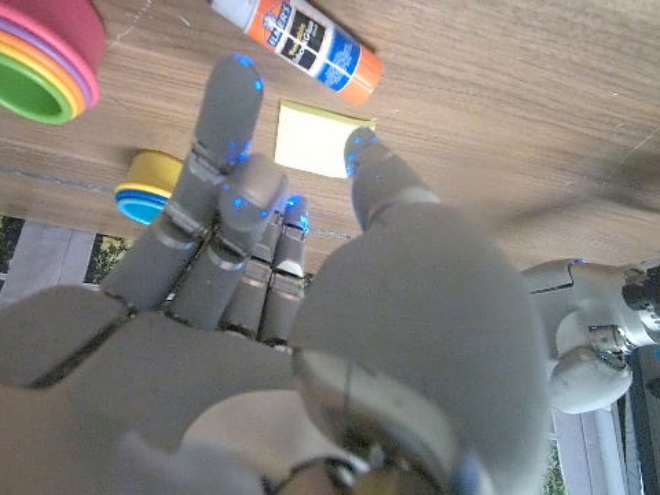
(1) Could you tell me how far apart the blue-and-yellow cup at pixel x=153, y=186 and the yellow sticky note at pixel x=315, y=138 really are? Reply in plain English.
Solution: Somewhere around 17.2 centimeters.
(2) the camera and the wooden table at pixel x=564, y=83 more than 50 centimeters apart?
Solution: no
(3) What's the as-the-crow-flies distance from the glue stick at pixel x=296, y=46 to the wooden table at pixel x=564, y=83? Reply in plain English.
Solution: Looks like 16.5 centimeters.
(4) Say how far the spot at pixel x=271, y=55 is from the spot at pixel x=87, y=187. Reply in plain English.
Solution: roughly 40.0 centimeters
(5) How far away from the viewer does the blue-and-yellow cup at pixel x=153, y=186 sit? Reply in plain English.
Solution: 29.6 centimeters or so.
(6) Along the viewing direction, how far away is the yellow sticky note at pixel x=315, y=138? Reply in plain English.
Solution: Roughly 26.7 centimeters.
